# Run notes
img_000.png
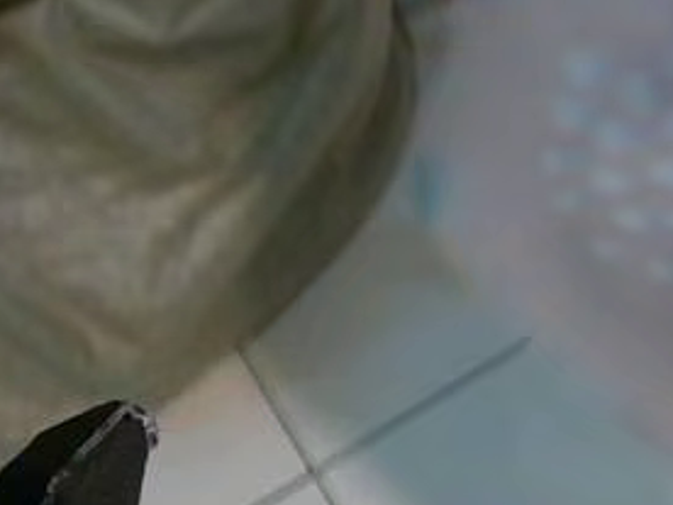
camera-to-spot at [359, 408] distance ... 88cm
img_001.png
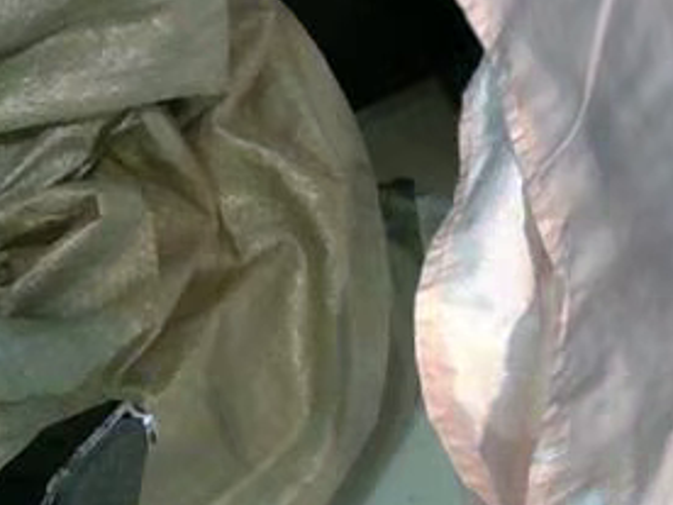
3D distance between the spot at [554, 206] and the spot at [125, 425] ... 27cm
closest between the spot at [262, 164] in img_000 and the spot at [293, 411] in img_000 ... the spot at [262, 164] in img_000
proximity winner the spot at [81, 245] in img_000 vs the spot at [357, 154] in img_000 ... the spot at [81, 245] in img_000
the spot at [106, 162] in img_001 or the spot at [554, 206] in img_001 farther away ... the spot at [106, 162] in img_001
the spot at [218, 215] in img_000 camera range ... 72cm
